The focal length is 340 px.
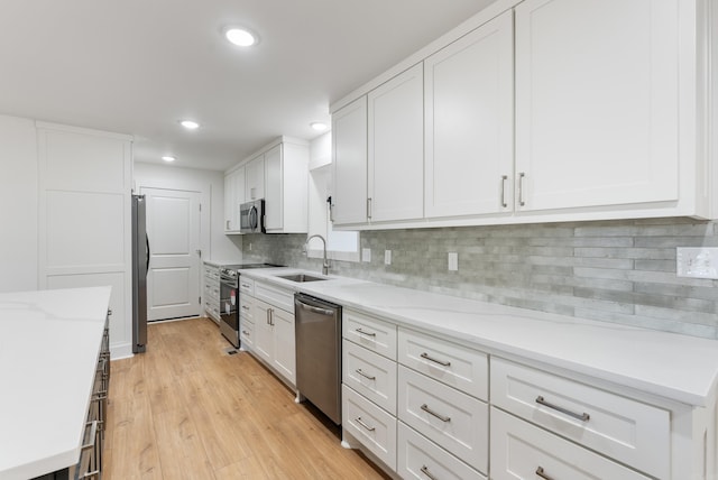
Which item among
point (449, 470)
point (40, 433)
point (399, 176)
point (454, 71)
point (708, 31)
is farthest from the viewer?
point (399, 176)

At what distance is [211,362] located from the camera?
3.45 meters

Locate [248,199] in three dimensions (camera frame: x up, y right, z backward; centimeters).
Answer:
(55, -148, -448)

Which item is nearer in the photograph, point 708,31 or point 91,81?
point 708,31

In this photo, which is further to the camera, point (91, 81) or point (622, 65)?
point (91, 81)

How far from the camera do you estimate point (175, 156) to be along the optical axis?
4.54 m

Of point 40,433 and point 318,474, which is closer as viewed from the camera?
point 40,433

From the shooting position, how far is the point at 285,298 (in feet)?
8.96

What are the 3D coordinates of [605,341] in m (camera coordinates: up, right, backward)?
(-0.36, 0.86, -1.18)

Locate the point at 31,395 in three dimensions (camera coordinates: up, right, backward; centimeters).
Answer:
(-37, -78, -80)

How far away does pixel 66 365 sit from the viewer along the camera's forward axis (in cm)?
98

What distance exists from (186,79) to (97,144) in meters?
1.88

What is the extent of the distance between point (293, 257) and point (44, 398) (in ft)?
11.1

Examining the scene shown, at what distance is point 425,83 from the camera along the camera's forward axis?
6.21 ft

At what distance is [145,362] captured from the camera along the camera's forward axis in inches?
135

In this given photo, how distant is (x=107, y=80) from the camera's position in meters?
2.30

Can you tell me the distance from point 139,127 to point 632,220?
3930 mm

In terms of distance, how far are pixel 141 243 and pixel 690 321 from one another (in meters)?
4.33

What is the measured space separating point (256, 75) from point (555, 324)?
7.44 ft

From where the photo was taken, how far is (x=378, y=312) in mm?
1720

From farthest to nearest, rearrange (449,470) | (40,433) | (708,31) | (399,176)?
(399,176) > (449,470) > (708,31) > (40,433)

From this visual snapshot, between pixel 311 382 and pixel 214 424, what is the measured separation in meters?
0.71

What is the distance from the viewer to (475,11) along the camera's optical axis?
1605 mm
